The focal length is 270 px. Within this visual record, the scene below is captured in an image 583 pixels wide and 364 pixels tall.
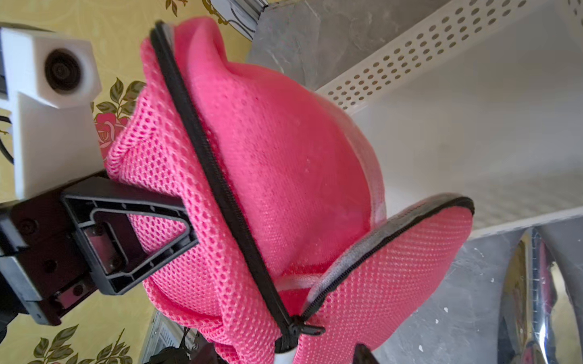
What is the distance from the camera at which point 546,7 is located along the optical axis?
1.139 feet

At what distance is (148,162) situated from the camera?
0.473ft

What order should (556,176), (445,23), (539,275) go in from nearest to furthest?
(539,275) → (556,176) → (445,23)

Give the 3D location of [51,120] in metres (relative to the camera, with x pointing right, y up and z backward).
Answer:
(-0.131, 0.031, -0.145)

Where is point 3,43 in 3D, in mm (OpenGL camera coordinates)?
(-135, 60, -126)

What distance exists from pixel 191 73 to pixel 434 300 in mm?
360

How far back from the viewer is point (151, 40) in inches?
4.25

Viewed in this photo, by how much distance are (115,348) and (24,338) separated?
0.663ft

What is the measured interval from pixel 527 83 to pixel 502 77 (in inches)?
1.06

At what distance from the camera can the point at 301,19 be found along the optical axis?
2.082 ft

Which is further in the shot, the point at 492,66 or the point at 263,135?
the point at 492,66

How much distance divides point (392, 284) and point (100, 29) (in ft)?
2.24

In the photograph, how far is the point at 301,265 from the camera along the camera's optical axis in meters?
0.14

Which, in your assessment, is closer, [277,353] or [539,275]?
[277,353]

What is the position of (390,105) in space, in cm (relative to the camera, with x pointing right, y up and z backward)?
(15.3, 10.9, -44.0)

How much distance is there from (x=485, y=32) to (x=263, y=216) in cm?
41.0

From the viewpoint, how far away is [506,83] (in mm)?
354

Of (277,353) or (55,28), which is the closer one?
(277,353)

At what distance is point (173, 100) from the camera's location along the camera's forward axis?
0.11 m

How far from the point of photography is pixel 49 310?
141mm

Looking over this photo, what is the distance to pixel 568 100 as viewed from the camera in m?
0.31

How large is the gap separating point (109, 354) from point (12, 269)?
2.403 feet

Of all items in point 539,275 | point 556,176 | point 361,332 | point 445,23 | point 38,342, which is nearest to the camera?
point 361,332
